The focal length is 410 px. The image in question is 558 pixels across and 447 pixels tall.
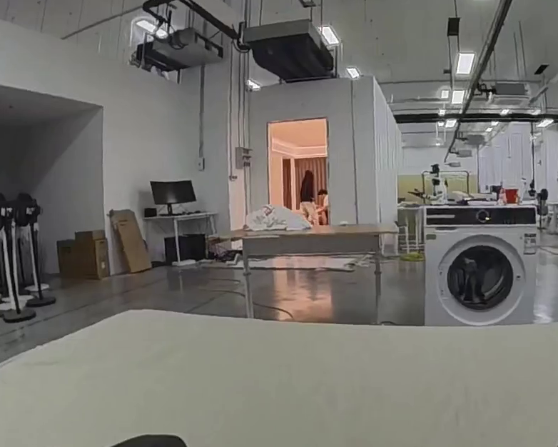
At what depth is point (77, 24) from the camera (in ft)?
25.59

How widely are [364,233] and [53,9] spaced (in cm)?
874.3

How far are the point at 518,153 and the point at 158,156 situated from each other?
21.566 feet

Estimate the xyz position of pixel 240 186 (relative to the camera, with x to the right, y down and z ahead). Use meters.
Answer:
(-0.698, -0.673, 7.307)

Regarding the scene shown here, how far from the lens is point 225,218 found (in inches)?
275.50

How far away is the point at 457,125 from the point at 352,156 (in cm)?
226.9

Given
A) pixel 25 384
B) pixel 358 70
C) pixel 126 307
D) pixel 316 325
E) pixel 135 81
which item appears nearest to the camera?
pixel 25 384

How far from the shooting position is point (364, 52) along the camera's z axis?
886.3cm

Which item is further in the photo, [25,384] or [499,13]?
[499,13]

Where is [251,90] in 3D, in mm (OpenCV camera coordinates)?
(-592, -2537, 7560)

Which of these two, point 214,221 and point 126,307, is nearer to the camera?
point 126,307

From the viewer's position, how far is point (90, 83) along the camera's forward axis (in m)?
5.13

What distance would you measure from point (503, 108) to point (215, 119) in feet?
18.92

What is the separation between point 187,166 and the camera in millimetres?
7137

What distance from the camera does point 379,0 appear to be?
7938 mm

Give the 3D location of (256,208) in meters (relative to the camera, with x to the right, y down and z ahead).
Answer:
(-0.428, -0.288, 7.620)

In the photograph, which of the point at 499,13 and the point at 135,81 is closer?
the point at 499,13

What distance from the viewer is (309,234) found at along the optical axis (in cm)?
206.3

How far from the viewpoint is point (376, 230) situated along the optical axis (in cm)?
197.7

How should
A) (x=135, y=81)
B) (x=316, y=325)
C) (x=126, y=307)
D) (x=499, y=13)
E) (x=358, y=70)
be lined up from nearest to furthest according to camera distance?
(x=316, y=325), (x=126, y=307), (x=499, y=13), (x=135, y=81), (x=358, y=70)

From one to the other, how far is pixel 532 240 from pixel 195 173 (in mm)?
6135

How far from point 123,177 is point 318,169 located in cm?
359.9

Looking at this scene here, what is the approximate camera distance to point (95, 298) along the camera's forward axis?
4135 millimetres
